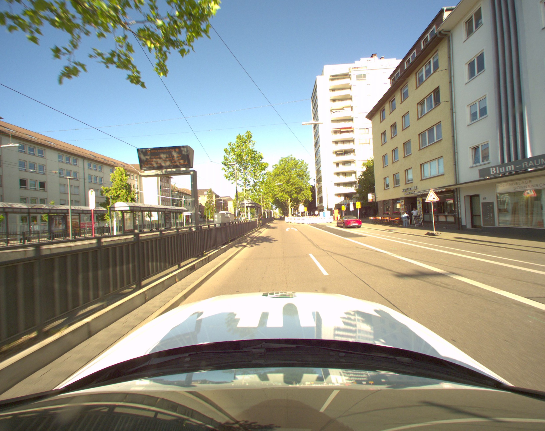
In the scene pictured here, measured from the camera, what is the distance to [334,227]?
24.8 meters

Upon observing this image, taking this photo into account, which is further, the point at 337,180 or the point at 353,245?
the point at 337,180

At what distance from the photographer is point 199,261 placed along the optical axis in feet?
18.9

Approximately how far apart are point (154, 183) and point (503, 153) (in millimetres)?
76080

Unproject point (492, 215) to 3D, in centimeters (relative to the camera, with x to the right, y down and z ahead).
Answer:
(1297, 5, 1224)

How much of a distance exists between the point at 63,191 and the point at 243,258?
57.3 metres

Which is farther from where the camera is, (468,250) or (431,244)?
(431,244)

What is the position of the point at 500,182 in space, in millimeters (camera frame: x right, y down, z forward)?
(12896, -1780, 11718)

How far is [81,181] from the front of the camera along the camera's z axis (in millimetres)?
47175

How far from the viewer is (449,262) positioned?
623cm

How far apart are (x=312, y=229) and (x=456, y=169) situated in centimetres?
1228

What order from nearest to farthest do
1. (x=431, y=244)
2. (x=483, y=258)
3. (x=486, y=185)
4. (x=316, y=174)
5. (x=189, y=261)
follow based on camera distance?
(x=189, y=261)
(x=483, y=258)
(x=431, y=244)
(x=486, y=185)
(x=316, y=174)

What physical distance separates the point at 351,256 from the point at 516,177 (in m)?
11.0

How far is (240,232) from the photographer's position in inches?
487

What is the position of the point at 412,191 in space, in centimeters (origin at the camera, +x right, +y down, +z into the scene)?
(1309, -216, 1967)

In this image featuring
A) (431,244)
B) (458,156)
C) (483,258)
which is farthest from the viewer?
(458,156)

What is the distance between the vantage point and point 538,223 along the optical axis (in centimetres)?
1011

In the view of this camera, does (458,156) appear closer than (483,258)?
No

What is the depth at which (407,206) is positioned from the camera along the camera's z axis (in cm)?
2099

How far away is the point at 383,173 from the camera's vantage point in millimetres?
25156

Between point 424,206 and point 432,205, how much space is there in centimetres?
102

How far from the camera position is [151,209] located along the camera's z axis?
20.9 metres

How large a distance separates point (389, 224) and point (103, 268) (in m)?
26.1
